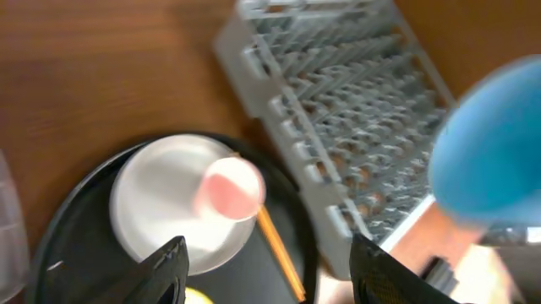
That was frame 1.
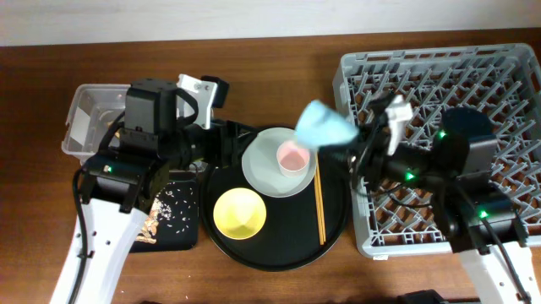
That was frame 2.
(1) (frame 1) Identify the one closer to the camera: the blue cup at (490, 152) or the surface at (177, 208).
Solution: The blue cup at (490, 152)
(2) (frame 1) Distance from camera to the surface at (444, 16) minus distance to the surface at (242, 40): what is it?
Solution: 217 millimeters
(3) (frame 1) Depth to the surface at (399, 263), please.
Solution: 71 millimeters
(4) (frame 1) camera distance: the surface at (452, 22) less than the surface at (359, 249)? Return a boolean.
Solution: False
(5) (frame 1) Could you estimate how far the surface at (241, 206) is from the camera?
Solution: 329 millimeters
